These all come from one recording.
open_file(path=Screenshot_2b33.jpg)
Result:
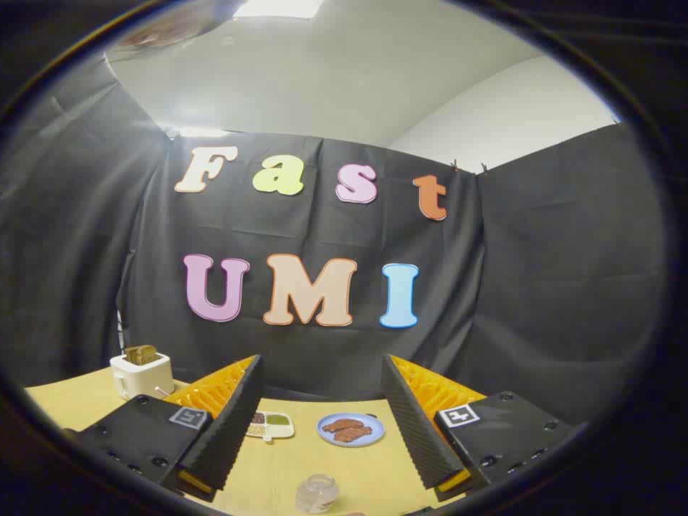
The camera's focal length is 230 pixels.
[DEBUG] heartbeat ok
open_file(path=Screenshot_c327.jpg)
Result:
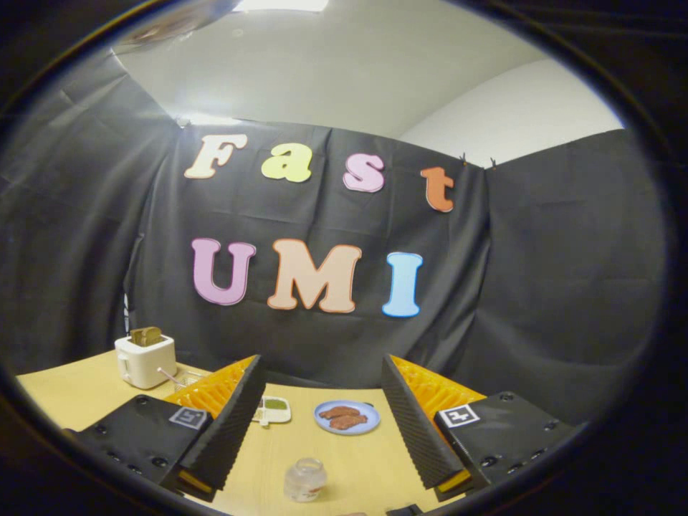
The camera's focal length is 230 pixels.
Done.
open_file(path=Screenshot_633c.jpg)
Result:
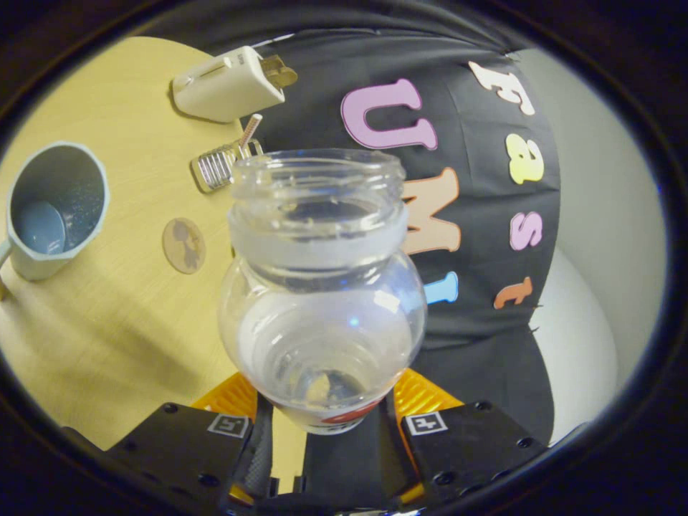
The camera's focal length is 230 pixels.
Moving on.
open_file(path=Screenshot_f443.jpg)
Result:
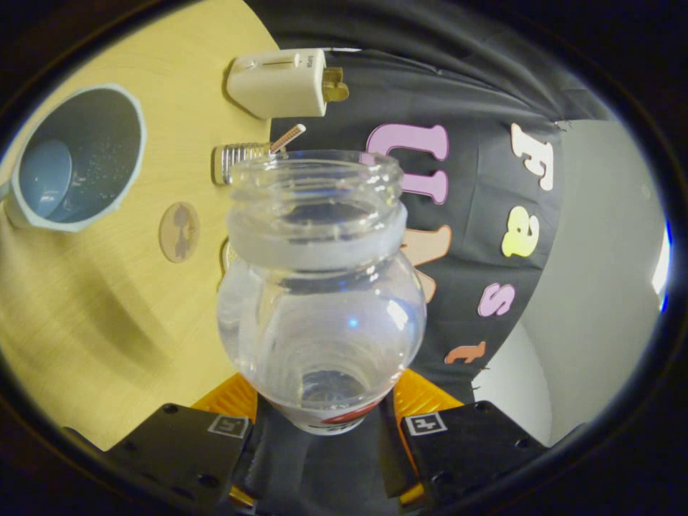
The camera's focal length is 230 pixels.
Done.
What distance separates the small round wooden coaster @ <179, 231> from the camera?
I'd estimate 25.6 cm.
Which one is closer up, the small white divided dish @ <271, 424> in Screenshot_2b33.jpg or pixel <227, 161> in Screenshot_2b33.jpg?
The small white divided dish @ <271, 424> in Screenshot_2b33.jpg, I think.
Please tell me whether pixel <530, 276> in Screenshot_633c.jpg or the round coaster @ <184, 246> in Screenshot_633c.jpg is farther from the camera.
I think pixel <530, 276> in Screenshot_633c.jpg.
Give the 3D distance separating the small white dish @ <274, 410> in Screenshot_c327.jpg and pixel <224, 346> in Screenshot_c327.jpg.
About 49.1 cm.
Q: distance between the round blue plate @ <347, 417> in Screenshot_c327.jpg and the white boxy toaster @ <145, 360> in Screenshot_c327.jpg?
Close to 61.2 cm.
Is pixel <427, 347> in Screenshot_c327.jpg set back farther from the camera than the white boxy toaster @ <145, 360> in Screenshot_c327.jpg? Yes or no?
yes
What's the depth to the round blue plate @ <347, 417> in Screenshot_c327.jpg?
The round blue plate @ <347, 417> in Screenshot_c327.jpg sits about 51.3 cm away.
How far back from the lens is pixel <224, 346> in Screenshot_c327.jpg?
About 85.7 cm.
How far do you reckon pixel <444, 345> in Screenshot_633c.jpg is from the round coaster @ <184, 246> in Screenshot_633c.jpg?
Roughly 118.2 cm.
